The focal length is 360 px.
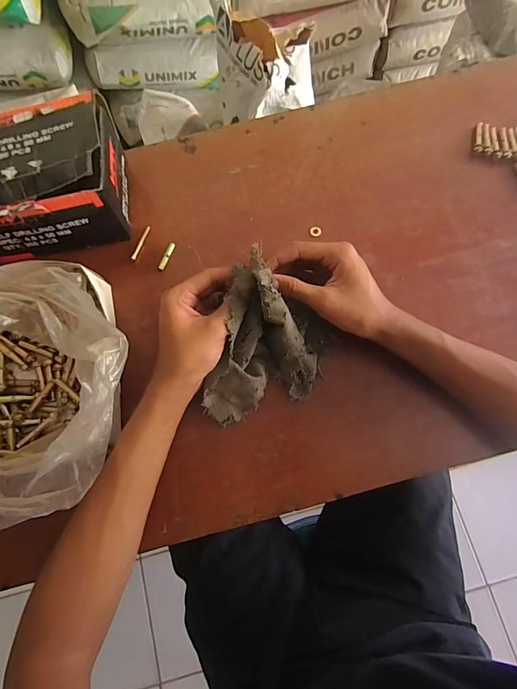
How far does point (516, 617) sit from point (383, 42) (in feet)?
5.232

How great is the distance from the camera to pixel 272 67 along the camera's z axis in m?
0.602

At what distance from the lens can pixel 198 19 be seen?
81.7cm

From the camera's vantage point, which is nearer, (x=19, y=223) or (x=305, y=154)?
(x=19, y=223)

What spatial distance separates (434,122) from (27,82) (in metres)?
0.893

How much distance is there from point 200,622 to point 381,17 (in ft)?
4.591

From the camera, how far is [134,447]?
1.062 ft

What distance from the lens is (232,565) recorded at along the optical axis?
0.529m

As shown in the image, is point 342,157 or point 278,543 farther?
point 278,543

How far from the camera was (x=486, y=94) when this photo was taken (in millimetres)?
493

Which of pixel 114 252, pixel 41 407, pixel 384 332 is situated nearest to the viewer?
pixel 384 332

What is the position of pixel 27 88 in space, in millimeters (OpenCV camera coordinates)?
(-535, -594, 839)

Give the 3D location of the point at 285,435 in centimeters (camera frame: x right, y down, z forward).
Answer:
(2.8, 9.7, 38.7)

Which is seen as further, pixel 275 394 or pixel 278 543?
pixel 278 543

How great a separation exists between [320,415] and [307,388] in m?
0.032

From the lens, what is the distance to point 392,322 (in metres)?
0.353

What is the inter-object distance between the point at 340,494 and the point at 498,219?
382mm

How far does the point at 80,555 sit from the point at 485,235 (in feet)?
1.791

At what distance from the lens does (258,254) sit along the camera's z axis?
1.115 feet

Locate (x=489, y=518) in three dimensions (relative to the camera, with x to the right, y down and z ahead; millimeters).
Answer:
(632, 477, 991)

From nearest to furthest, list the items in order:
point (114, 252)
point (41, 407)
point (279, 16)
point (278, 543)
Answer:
point (41, 407), point (114, 252), point (278, 543), point (279, 16)

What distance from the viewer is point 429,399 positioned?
0.393 meters

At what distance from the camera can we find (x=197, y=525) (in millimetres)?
364
